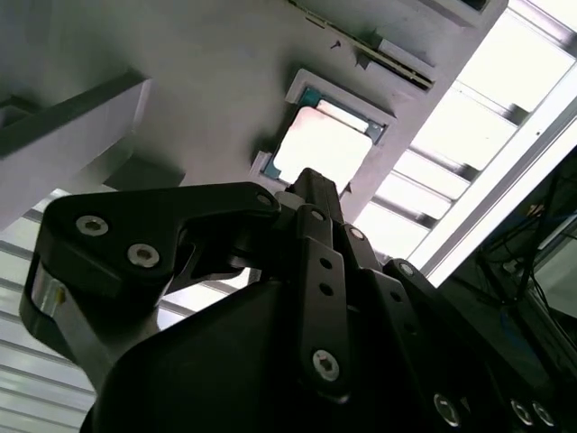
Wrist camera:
[INFO] depth order the spot at pixel (x=564, y=96) vs the spot at pixel (x=533, y=229) - farther: The spot at pixel (x=533, y=229).
[INFO] camera range to the spot at pixel (x=163, y=192): 99 millimeters.
[INFO] viewer distance to the spot at pixel (x=328, y=290): 88 millimeters.
